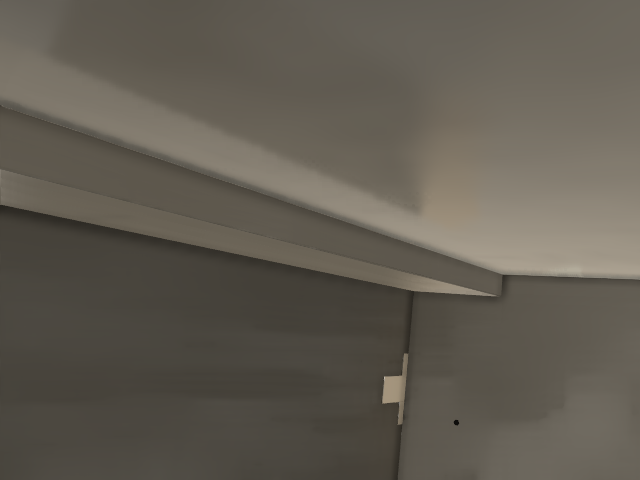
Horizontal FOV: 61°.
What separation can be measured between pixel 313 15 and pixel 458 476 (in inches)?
16.45

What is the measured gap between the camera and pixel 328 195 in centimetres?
22.6

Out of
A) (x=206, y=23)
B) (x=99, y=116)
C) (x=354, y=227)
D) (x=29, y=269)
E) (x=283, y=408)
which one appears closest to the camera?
(x=206, y=23)

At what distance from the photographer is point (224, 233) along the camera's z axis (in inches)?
9.31

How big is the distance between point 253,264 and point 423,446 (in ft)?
0.756

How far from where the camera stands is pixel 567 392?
0.387 m

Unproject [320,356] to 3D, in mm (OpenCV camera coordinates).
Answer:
(0, 83, 386)

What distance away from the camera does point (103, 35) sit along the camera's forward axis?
4.21 inches

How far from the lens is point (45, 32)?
4.27 inches

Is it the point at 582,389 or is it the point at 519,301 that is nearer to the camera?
the point at 582,389

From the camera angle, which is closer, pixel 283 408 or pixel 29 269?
pixel 29 269

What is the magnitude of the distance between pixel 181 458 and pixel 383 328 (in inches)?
8.05

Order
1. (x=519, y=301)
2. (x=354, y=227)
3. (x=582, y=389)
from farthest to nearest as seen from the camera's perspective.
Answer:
(x=519, y=301) → (x=582, y=389) → (x=354, y=227)

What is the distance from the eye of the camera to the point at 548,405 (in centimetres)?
39.4

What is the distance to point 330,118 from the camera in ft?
0.453

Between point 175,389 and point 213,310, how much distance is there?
0.048 m

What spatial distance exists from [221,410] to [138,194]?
175 millimetres

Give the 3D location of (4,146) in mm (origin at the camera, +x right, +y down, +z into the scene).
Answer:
(-89, -26, 154)

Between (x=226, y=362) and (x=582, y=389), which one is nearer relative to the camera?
(x=226, y=362)

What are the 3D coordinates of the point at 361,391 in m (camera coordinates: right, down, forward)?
(0.032, 0.119, 0.424)

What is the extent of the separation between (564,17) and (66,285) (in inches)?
9.14

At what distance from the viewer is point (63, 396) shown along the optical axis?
24.7 cm

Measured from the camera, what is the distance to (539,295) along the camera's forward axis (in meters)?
0.412
